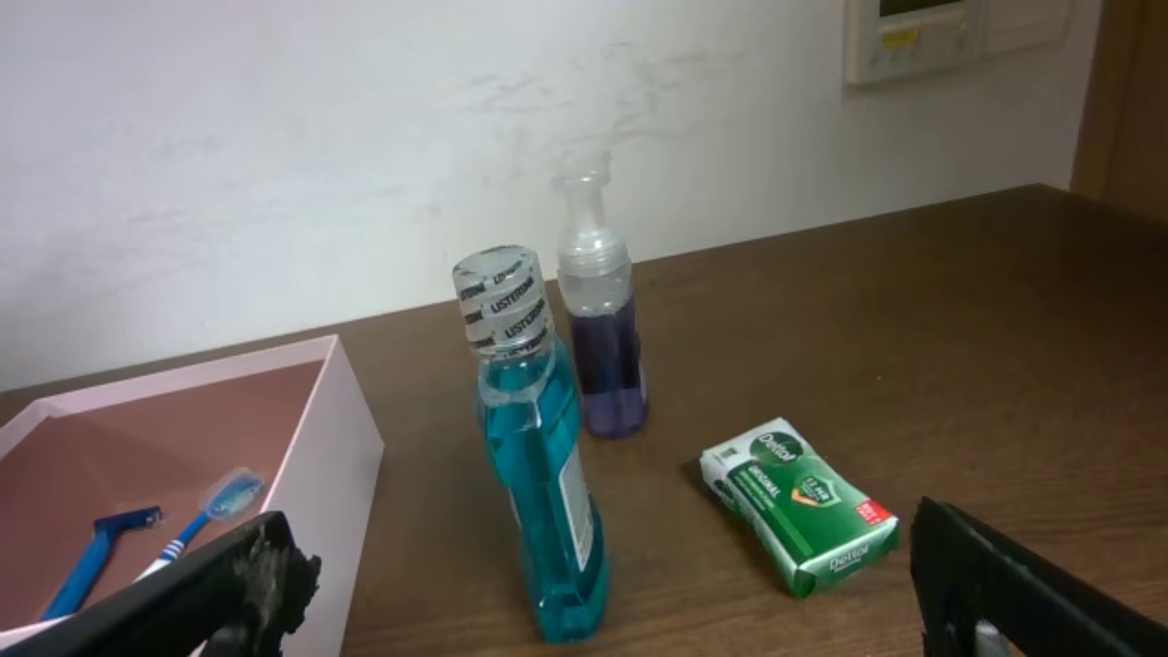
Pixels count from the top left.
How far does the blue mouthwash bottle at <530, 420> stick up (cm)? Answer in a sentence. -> The blue mouthwash bottle at <530, 420> rises 17.8 cm from the table.
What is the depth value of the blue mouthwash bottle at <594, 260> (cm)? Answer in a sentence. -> The blue mouthwash bottle at <594, 260> lies at roughly 33.4 cm from the camera.
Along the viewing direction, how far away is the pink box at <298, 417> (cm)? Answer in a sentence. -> The pink box at <298, 417> sits 39.6 cm from the camera.
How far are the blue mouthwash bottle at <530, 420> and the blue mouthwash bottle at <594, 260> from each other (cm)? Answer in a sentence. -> A string stretched from the blue mouthwash bottle at <530, 420> to the blue mouthwash bottle at <594, 260> would measure 14.4 cm.
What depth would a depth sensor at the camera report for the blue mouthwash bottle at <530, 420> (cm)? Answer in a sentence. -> From the viewpoint of this photo, the blue mouthwash bottle at <530, 420> is 21.2 cm away.
